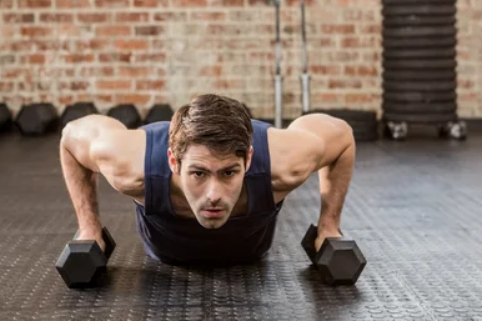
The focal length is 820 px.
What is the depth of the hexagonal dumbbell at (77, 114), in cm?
527.1
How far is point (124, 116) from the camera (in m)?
5.227
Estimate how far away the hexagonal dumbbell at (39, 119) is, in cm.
524.2
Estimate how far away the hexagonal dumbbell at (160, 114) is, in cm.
523.0
